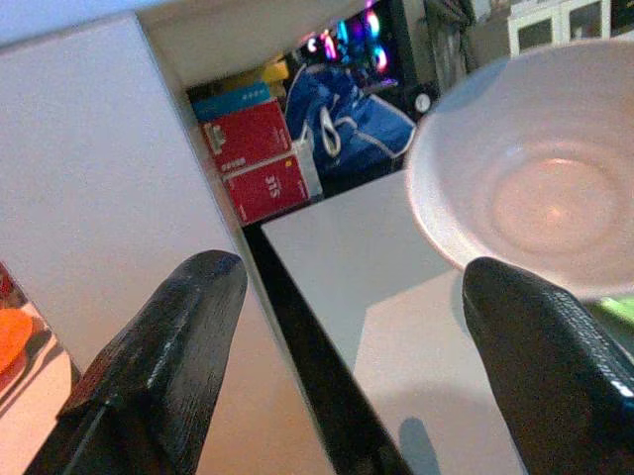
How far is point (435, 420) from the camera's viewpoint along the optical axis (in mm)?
272

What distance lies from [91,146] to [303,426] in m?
0.183

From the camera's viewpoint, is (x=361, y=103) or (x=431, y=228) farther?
(x=361, y=103)

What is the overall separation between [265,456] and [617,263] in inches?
8.68

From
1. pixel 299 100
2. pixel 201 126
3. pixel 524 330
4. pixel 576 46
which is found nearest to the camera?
pixel 524 330

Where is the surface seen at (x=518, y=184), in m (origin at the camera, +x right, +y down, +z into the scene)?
(0.130, -0.035, 0.262)

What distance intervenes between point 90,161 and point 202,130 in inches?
24.08

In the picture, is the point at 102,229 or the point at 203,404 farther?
the point at 102,229

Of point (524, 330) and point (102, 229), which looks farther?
point (102, 229)

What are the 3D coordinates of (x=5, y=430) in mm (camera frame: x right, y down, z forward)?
(-216, 133, 275)

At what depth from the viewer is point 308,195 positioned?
0.818m

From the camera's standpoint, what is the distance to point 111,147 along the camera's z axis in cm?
15.6

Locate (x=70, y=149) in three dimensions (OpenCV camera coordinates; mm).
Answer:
(-95, -34, 152)

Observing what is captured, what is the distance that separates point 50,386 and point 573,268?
14.70 inches

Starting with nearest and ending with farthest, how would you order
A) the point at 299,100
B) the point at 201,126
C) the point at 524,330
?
1. the point at 524,330
2. the point at 201,126
3. the point at 299,100

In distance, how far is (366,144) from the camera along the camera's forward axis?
34.31 inches

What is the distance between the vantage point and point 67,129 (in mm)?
149

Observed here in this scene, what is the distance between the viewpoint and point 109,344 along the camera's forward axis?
67mm

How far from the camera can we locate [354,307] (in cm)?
41.9

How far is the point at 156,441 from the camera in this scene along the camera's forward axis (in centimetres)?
6.1

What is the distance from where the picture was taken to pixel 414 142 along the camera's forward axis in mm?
261

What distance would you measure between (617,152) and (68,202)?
29.0 cm

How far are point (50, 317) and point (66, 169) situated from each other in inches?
2.59
